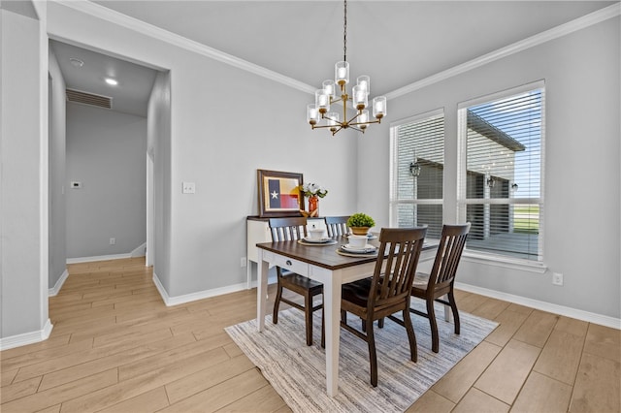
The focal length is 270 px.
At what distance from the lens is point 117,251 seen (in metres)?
5.10

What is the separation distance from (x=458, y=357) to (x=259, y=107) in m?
3.34

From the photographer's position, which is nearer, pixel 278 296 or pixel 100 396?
pixel 100 396

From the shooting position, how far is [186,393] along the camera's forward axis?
1522 mm

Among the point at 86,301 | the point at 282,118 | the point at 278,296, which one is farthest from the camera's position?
the point at 282,118

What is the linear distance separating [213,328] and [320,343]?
97 cm

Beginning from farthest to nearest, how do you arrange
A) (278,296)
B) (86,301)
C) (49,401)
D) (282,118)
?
1. (282,118)
2. (86,301)
3. (278,296)
4. (49,401)

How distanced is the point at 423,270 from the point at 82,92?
5734 mm

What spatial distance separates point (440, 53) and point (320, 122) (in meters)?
1.76

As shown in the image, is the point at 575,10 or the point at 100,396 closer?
the point at 100,396

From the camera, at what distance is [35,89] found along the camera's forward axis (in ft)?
6.70

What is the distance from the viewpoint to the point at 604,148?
241cm

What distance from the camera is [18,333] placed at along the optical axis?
200cm

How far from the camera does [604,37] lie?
7.88ft

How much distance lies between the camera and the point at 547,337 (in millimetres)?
2164

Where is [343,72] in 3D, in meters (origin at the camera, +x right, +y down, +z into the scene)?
(0.27, -1.09, 2.14)

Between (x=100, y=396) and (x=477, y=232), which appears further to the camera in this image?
(x=477, y=232)

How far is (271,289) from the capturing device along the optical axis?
3389mm

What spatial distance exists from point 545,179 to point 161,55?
419cm

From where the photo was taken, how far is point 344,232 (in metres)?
3.08

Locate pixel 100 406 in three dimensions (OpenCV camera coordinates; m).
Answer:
(-1.12, 1.07, 1.41)

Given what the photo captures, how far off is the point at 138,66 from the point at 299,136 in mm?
2135

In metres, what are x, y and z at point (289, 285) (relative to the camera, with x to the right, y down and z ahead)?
(-0.17, 0.64, 2.16)
